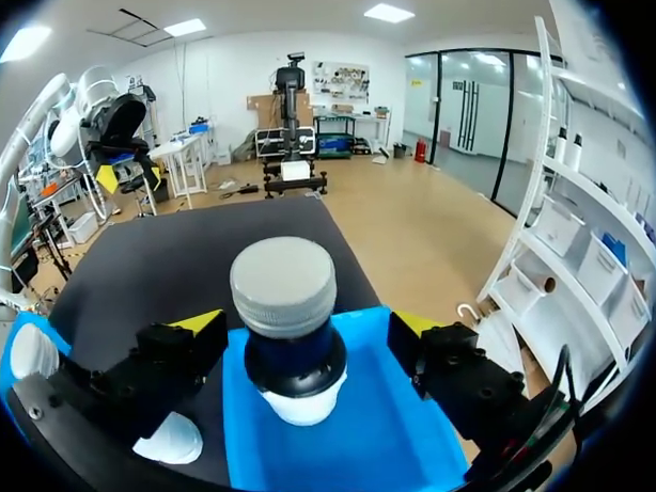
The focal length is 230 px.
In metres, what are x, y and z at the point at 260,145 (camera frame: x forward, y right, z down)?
(3.187, -1.056, -1.574)

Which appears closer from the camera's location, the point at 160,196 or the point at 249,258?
the point at 249,258

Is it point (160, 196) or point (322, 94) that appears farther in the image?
point (322, 94)

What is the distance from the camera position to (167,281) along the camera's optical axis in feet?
1.068

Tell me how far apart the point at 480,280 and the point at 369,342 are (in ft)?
5.269

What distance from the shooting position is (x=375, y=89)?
12.024ft

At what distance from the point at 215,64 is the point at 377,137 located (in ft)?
11.485

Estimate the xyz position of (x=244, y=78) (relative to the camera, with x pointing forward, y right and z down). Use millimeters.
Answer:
(2929, -1431, -2913)

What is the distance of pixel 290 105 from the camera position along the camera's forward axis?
6.398 feet

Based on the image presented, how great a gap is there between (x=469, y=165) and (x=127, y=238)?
157.79 inches

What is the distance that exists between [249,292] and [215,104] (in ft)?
14.210

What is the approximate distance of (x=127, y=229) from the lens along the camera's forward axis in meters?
0.441

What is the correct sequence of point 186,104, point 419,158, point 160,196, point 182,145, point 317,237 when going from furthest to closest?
point 419,158, point 186,104, point 160,196, point 182,145, point 317,237

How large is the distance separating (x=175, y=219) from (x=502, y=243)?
2503 millimetres

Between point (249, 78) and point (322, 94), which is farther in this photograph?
point (322, 94)

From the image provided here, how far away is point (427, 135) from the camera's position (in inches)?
144.61

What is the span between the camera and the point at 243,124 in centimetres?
340.8

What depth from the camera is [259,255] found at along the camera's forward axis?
0.274 ft

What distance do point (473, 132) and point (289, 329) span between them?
12.843ft

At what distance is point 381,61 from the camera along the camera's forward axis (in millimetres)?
3317

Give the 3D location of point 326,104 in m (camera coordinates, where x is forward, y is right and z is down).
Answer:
(3.651, -0.004, -2.666)

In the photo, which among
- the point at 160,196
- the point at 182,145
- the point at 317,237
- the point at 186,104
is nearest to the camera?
the point at 317,237

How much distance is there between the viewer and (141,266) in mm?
344
